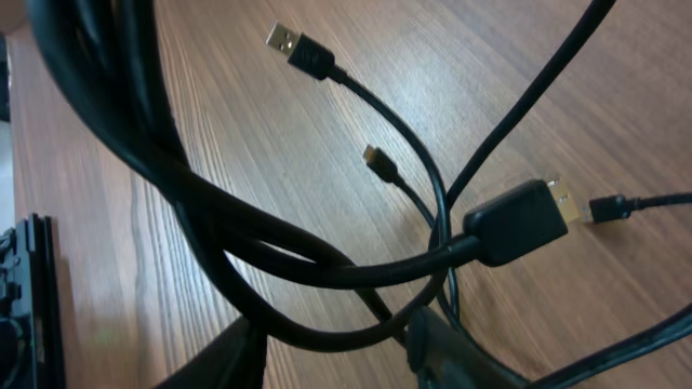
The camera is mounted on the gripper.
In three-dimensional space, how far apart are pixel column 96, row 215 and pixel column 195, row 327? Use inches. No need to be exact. Roughly 7 in.
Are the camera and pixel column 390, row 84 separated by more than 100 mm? yes
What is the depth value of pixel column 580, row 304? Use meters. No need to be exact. About 0.22 m.
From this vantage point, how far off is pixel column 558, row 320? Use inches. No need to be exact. Roughly 9 in from the viewpoint.
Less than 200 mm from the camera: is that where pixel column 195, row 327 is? no
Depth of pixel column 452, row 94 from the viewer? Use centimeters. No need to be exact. Close to 29 cm.
